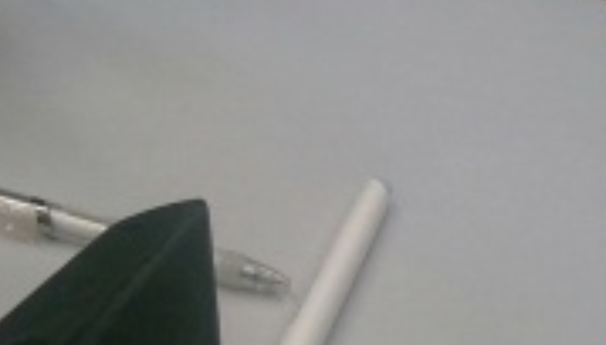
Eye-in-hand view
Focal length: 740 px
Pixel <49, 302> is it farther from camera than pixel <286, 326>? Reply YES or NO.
NO.
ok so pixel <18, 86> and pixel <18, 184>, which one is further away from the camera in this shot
Pixel <18, 86>.
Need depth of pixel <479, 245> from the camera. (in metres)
0.279 m.
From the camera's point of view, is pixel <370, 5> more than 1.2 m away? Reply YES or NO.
NO.
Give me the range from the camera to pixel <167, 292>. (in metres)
0.081 m.
